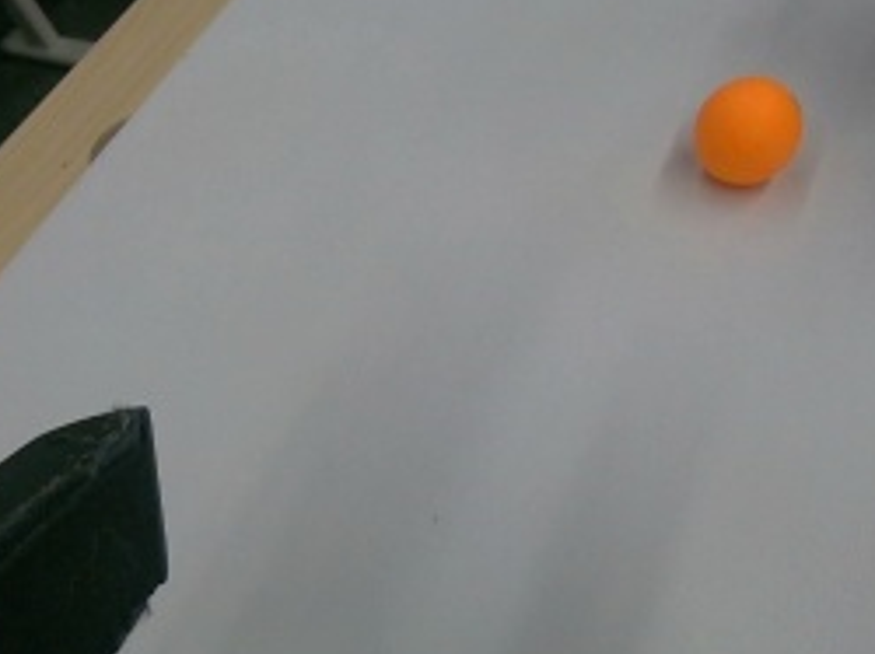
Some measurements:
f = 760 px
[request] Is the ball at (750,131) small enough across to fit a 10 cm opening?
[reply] yes
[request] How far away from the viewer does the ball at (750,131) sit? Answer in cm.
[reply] 28.2
